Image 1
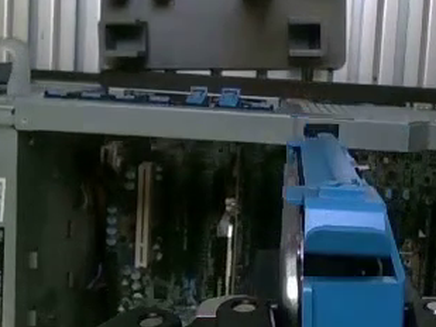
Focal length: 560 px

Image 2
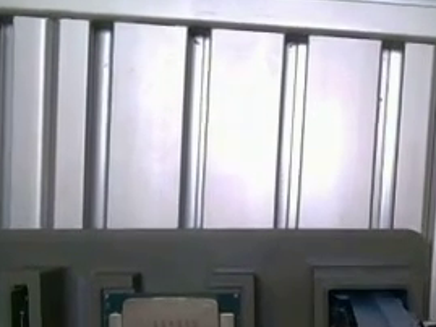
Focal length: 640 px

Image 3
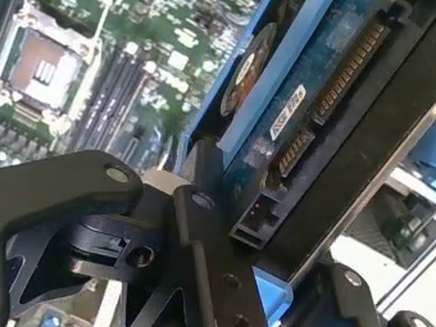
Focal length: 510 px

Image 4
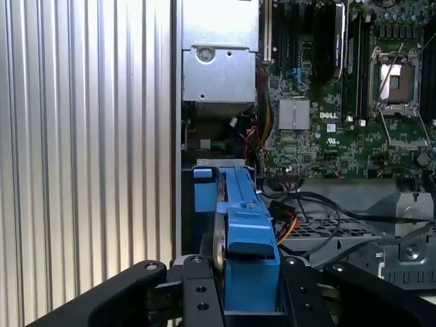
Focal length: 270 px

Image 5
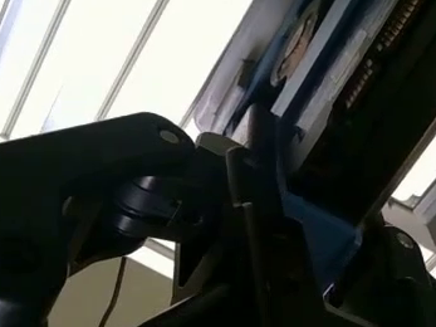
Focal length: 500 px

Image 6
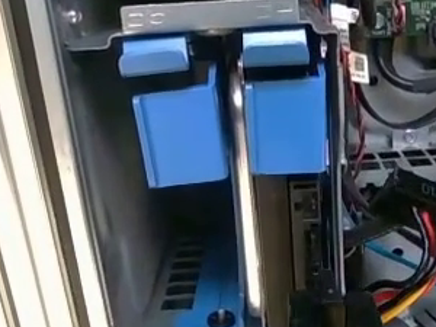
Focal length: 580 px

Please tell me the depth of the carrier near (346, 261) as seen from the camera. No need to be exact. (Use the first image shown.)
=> 5 in
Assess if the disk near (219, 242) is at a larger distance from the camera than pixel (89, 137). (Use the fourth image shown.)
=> No
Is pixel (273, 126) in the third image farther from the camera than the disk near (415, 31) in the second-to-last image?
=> Yes
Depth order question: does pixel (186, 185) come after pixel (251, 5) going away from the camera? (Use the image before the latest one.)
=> No
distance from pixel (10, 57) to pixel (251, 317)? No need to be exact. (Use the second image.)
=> 6 in
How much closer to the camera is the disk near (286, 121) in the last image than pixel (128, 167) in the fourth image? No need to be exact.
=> 9 in
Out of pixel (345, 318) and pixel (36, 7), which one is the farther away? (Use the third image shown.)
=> Pixel (36, 7)
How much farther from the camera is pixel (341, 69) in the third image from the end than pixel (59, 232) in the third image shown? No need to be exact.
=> 9 in
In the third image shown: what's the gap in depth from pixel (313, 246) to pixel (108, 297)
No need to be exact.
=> 14 in
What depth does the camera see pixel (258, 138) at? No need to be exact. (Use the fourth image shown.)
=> 13 in
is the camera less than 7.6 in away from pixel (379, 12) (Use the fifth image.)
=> Yes
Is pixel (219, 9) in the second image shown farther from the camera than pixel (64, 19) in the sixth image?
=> Yes
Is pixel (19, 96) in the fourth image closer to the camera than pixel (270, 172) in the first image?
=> Yes
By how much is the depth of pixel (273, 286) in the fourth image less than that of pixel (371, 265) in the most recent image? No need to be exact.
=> 5 in
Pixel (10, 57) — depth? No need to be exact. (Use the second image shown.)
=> 11 in
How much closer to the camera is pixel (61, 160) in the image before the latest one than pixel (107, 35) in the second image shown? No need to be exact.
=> 7 in
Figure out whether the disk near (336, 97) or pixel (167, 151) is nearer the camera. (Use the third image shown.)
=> The disk near (336, 97)
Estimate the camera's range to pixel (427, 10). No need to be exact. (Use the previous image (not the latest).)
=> 4 in
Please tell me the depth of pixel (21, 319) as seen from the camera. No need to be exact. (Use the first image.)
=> 14 in
